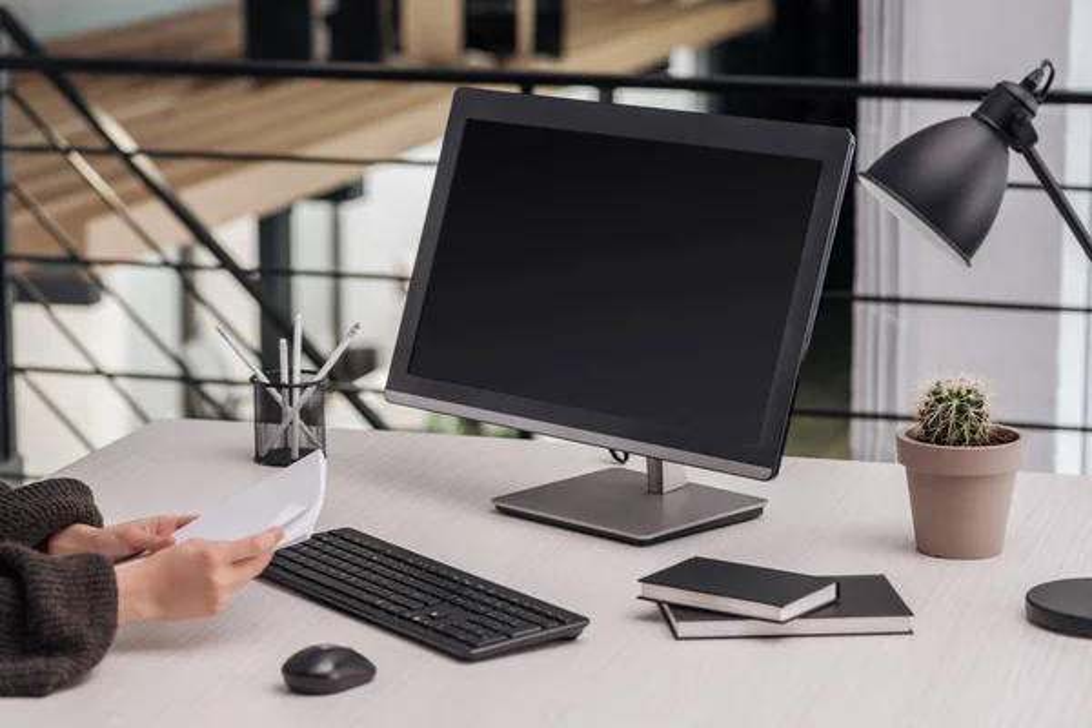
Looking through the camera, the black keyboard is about 2.85 metres away.
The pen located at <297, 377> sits 3.37 metres from the camera.
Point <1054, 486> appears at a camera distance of 3.23 metres.
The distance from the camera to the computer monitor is 3.10 metres.
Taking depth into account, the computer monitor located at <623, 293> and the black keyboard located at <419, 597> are 0.45 metres apart.
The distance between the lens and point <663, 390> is 3.06 metres.
